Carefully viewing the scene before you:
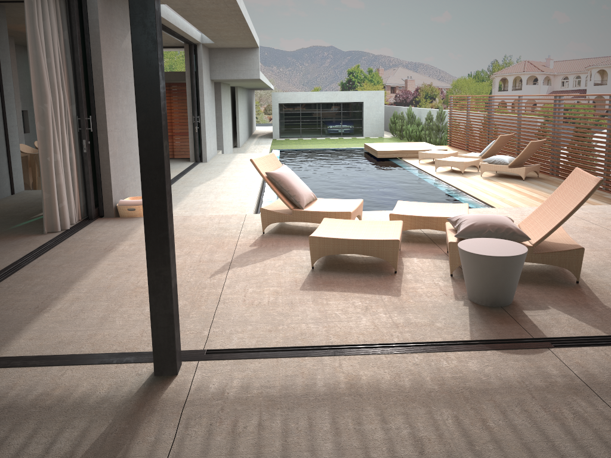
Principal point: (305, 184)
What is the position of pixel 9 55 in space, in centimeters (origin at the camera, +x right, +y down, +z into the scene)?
(-472, -206, 840)

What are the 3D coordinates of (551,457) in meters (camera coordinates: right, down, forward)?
(0.99, 1.10, 2.13)

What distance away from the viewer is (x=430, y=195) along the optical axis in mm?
9447

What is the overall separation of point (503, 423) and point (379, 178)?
368 inches

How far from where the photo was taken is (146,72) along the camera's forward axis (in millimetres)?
2553

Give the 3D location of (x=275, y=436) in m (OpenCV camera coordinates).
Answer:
(-0.13, 1.09, 2.29)

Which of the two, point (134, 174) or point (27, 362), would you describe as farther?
point (134, 174)

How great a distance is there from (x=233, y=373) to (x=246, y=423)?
1.49ft

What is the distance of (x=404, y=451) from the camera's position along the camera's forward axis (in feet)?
7.15

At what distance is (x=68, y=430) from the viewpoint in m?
2.36

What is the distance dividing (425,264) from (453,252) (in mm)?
418

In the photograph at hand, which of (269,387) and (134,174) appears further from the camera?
(134,174)

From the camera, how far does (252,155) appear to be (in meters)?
16.4

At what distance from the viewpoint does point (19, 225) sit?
6279mm

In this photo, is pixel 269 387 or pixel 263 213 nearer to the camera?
pixel 269 387

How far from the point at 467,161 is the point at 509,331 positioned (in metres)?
9.02

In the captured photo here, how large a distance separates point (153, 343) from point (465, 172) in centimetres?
1041

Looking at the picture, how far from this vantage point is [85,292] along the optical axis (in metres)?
4.11

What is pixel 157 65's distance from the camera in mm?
2550

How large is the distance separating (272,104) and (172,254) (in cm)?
2939

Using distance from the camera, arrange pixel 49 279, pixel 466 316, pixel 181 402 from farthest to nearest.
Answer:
pixel 49 279 > pixel 466 316 > pixel 181 402

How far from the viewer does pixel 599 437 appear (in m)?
2.25

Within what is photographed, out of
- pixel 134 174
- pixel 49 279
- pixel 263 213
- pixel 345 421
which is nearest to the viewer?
pixel 345 421
